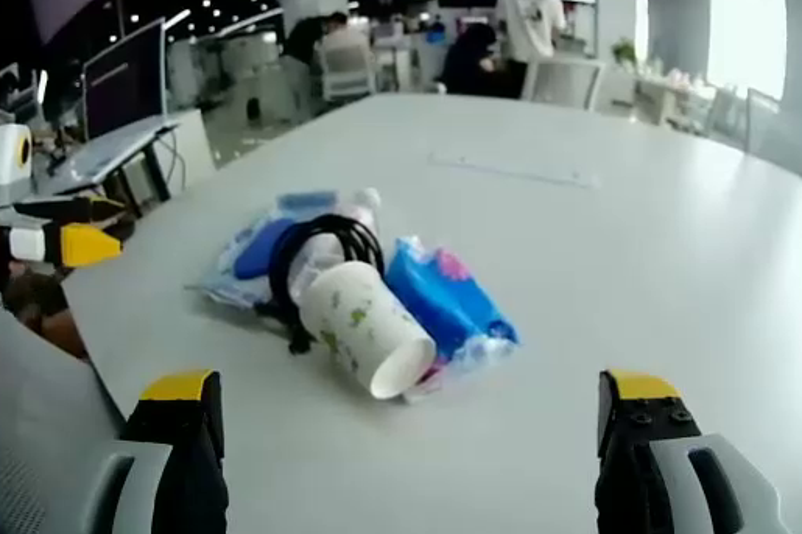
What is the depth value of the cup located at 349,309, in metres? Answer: 0.203 metres
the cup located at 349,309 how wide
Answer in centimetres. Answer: 5.6 centimetres
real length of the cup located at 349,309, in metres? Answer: 0.100 metres
